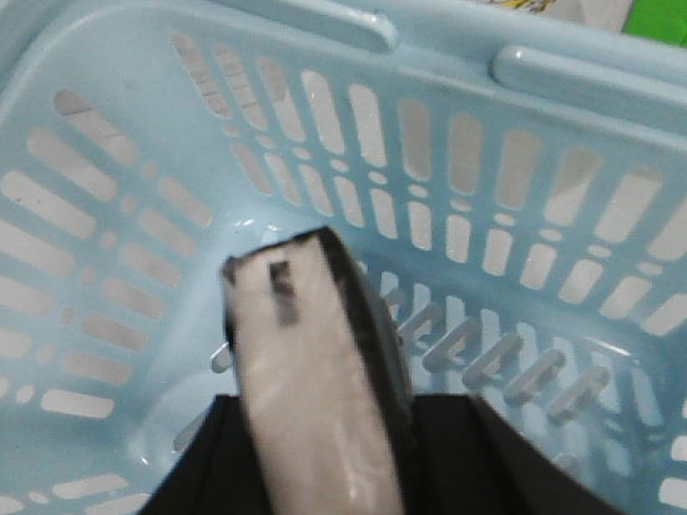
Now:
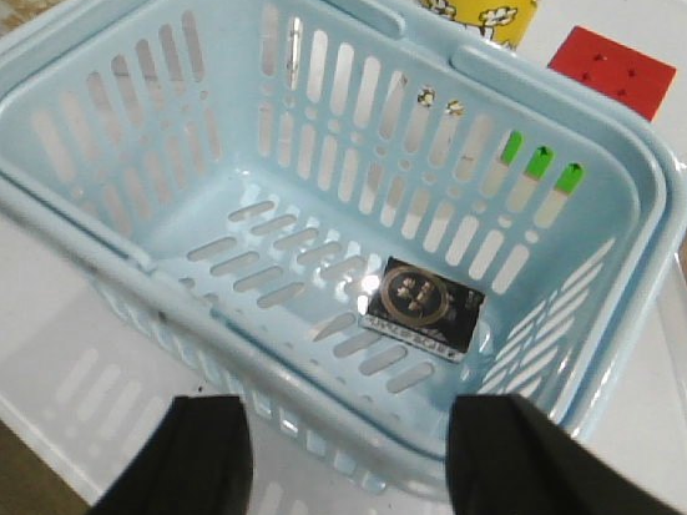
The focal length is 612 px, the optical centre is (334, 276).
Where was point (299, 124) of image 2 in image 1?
[293, 164]
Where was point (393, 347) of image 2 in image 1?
hidden
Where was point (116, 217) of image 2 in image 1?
[97, 373]
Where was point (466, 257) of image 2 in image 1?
[592, 298]
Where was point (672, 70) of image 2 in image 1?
out of view
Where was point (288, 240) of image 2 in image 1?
hidden
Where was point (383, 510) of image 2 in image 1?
out of view
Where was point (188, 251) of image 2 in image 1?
[212, 358]
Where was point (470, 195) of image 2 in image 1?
[581, 238]
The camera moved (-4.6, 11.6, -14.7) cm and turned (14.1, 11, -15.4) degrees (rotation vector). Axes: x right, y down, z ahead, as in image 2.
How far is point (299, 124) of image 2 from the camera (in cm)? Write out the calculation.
Same point in image 1: (293, 164)
Lens distortion: small
With the camera's turn undone = (293, 164) rotated by (-14.1, -11, 15.4) degrees = (186, 291)
Parallax in y = 291 − 124 = 167 px
Pixels from centre = 291 − 276 = 15 px
Depth = (focal length × move down − pixels from centre × move ahead) ÷ parallax = (612 × 11.6 − 15 × (-14.7)) ÷ 167 = (7099.2 − (-220.5)) ÷ 167 = 7319.7 ÷ 167 = 43.8 cm
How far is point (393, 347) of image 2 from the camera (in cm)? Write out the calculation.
Same point in image 1: hidden, so can't triangulate
Depth ≈ 42.8 cm
